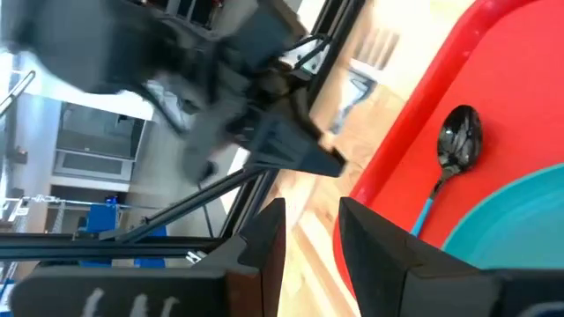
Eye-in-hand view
Need depth of point (40, 171) from the camera.
A: 19.6 ft
B: 13.7 ft
B
quick check: point (84, 104) or point (101, 217) closer to cam?
A: point (84, 104)
B: point (101, 217)
B
If you stretched a string from point (191, 48) straight to point (84, 104), how long would it be?
A: 9.6 ft
B: 17.2 ft
B
Distance from camera: which is greater, point (135, 118) or point (191, 48)?
A: point (135, 118)
B: point (191, 48)
A
